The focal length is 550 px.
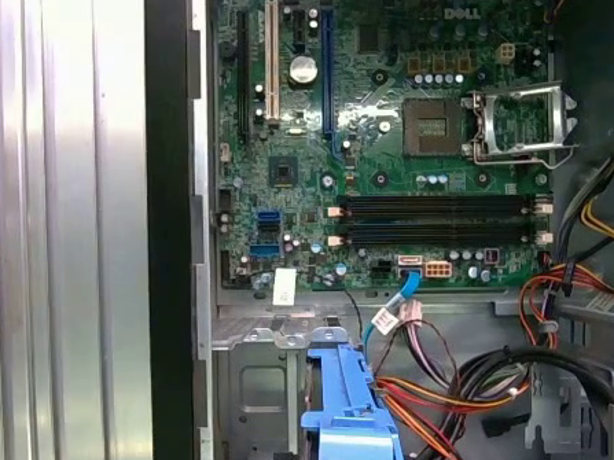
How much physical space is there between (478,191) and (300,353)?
20.9cm

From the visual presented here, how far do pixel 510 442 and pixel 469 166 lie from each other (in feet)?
0.702

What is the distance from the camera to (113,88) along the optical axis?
0.428m

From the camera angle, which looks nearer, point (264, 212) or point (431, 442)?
point (431, 442)

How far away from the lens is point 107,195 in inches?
16.71

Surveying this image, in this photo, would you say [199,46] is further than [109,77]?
No

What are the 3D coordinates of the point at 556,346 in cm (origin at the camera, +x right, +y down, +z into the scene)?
(17.3, 8.1, 36.9)

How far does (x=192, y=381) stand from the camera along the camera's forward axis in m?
0.243

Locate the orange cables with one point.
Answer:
(433, 437)

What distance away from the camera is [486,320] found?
1.333 feet

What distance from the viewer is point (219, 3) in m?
0.410

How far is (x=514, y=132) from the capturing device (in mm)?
402

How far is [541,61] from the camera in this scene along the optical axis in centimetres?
40.3

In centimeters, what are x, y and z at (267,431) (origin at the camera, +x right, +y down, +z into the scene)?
(-3.1, 15.5, 40.7)

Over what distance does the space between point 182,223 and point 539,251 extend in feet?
0.894

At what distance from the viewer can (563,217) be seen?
399mm

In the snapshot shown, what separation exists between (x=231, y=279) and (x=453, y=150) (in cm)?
18.8

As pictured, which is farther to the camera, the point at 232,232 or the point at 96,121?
the point at 96,121
